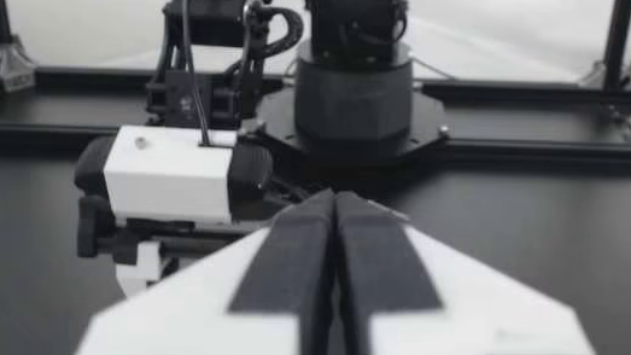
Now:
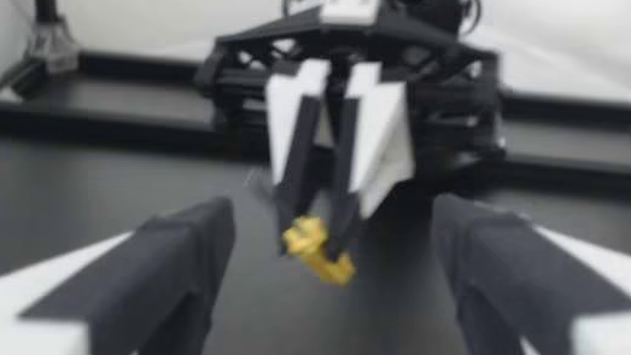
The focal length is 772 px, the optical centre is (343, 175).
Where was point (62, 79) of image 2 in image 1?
[20, 96]
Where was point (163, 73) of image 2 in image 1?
[119, 84]
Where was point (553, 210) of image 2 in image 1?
[495, 189]
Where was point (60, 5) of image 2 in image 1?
[13, 26]
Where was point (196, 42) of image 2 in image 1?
[148, 52]
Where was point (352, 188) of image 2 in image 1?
moved
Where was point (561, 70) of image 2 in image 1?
[500, 56]
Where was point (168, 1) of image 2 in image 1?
[118, 15]
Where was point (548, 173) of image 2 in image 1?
[489, 154]
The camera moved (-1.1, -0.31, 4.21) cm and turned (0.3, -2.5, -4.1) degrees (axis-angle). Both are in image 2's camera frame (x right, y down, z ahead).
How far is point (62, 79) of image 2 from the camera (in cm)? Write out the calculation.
Same point in image 1: (20, 96)
Lens distortion: small
Corrected for the turn = (20, 96) rotated by (-0.3, 2.5, 4.1) degrees = (65, 80)
Disparity in x = 65 − 62 = 3 px, too small to triangulate
Estimated depth ≈ 88.7 cm
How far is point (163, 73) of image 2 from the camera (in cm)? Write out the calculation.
Same point in image 1: (119, 84)
Lens distortion: small
Corrected for the turn = (119, 84) rotated by (-0.3, 2.5, 4.1) degrees = (162, 75)
Disparity in y = 75 − 73 = 2 px, too small to triangulate
Estimated depth ≈ 91.1 cm
